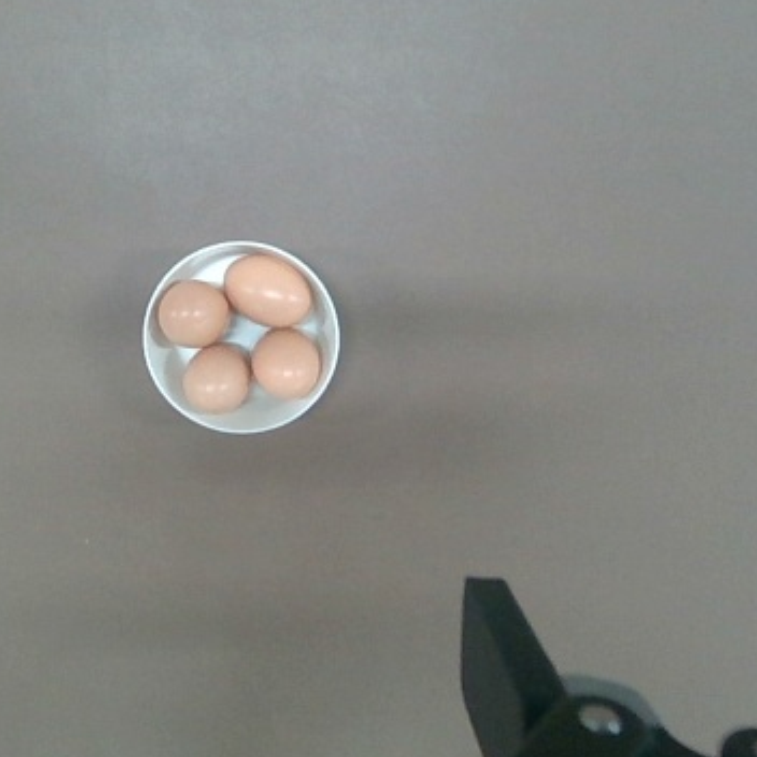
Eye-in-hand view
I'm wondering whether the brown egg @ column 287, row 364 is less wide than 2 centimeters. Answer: No
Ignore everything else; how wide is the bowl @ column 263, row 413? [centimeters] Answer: 12.1
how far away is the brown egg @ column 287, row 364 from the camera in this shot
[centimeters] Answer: 50.5
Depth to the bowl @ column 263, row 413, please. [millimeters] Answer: 518
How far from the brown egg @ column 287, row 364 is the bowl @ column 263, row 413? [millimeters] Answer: 38
